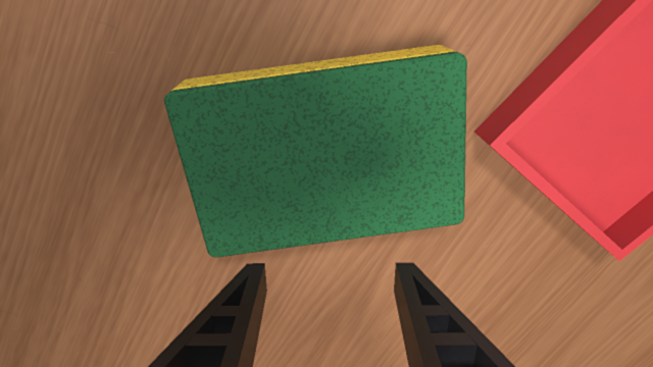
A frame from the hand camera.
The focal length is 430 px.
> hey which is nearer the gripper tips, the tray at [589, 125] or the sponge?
the sponge
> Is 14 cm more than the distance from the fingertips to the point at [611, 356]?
nope
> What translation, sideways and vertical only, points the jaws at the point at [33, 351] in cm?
16.0 cm left / 10.3 cm down
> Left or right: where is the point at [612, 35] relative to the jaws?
right
